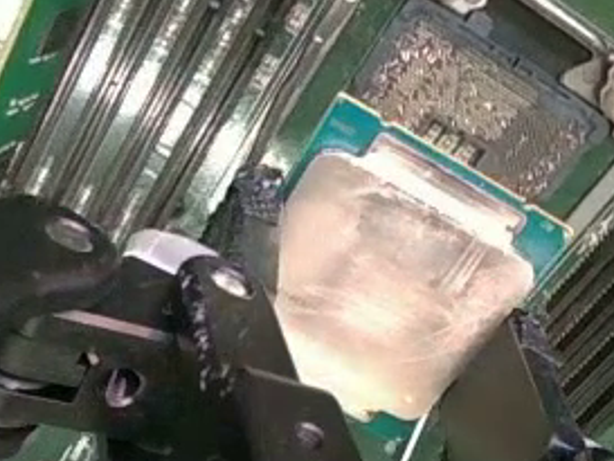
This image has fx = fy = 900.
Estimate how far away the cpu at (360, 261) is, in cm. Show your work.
Physical span ≈ 4.0 cm
Edge pixels: (280, 214), (483, 334)
Apparent span = √((483 - 280)² + (334 - 214)²) = 236 px
Distance = focal length · physical span / apparent span = 900 · 4.0 / 236 = 15.3 cm
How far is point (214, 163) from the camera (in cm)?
19.5
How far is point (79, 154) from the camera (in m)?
0.192
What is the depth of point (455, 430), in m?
0.150
